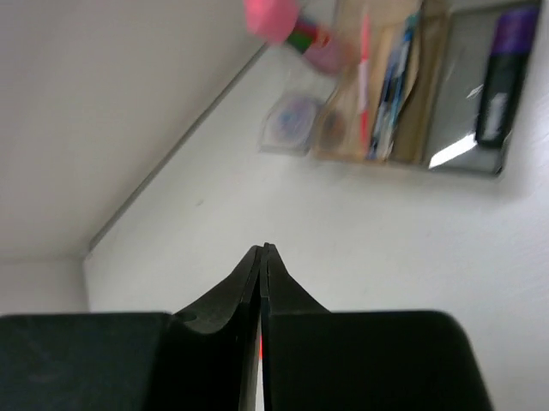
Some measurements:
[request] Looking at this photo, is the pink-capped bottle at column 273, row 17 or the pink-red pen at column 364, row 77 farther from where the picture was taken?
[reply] The pink-red pen
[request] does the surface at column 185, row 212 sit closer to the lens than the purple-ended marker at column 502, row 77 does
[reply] No
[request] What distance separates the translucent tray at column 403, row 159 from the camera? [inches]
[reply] Approximately 12.8 in
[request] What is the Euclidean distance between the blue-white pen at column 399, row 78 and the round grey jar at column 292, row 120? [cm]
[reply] Approximately 11.2 cm
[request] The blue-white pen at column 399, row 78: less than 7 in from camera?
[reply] No
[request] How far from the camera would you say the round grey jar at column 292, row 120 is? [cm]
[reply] Approximately 35.7 cm
